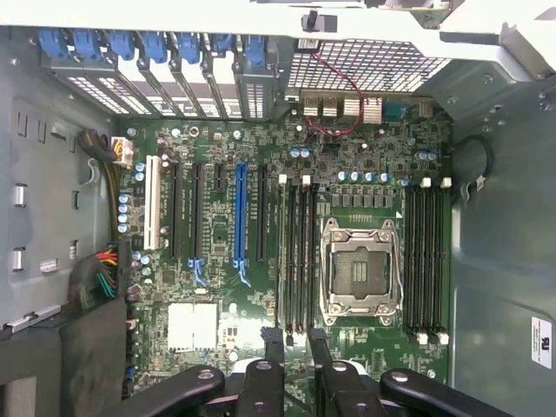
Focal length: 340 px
Please determine whether the point at (205, 56) is closer to the camera than the CPU socket at (360, 268).
yes
Is distance camera to the point at (423, 294) smaller than 30 in?
yes
Identify the one closer to the camera: the point at (230, 26) or the point at (196, 103).
the point at (230, 26)
Depth estimate for the point at (291, 136), please. Report lengths in inches.
roughly 13 in
How far away does the point at (36, 333) sit from the point where this was shot? Report lengths in inches.
roughly 8 in
How far away from the viewer does the point at (365, 269) sit? Report lengths in inches.
roughly 13 in
Judging from the image, how far is the CPU socket at (360, 268) from the point at (230, 26)? Report lengths in inches.
roughly 9 in
Quick check: how far is the point at (196, 103) from the point at (36, 333)? Report lengths in inches.
roughly 8 in
